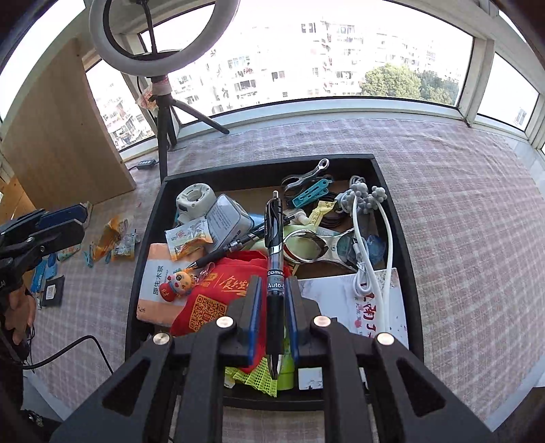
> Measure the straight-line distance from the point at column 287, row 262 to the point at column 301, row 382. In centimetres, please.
13.0 centimetres
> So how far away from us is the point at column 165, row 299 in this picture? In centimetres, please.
20.6 centimetres
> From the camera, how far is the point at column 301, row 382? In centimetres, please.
16.4 centimetres
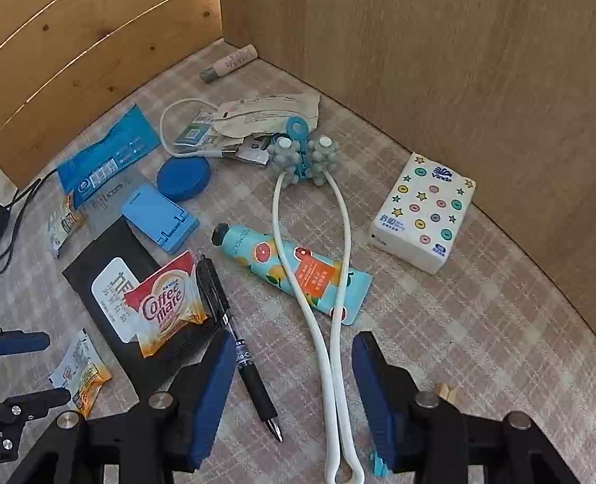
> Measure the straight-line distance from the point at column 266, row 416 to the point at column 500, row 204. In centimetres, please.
21.6 centimetres
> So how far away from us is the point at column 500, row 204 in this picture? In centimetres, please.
20.4 centimetres
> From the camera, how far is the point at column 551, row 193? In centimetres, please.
16.2 centimetres
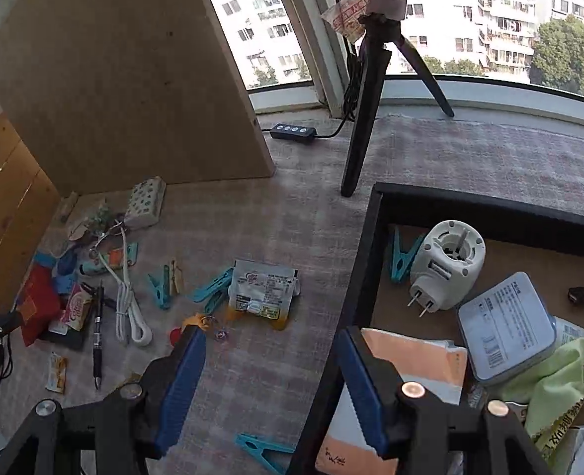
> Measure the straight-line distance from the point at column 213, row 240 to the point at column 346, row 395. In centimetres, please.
23.5 centimetres
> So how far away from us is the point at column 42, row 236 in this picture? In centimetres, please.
53.2 centimetres
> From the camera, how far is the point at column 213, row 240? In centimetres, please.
35.3 centimetres
